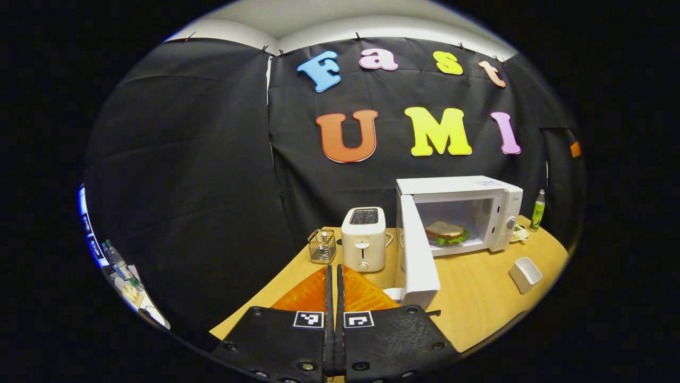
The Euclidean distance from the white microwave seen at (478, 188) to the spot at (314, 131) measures 73.2 centimetres.
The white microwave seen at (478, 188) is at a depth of 35.1 centimetres.
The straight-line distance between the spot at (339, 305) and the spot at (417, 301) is 7.5 centimetres.
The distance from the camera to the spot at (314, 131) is 77.0 centimetres.
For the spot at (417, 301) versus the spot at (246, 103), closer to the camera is the spot at (417, 301).
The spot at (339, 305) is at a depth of 7.8 centimetres.
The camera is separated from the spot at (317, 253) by 49.1 centimetres.
